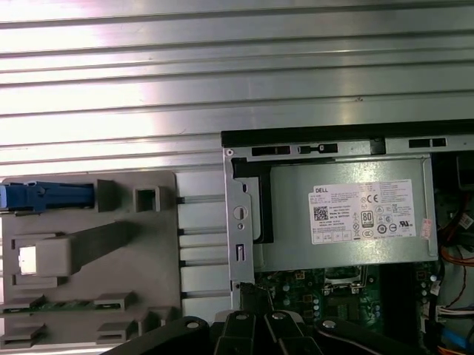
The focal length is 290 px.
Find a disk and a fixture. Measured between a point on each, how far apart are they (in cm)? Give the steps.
Disk: at (47, 195), depth ≈ 24.8 cm
Fixture: at (149, 281), depth ≈ 36.0 cm
Difference across the image ≈ 12.4 cm
Depth difference = 36.0 - 24.8 = 11.2 cm
Straight-line distance = √(difference across the image² + depth difference²) = √(12.4² + 11.2²) = 16.7 cm
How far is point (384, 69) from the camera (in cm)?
37.6
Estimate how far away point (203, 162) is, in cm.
37.1
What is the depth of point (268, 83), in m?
0.37
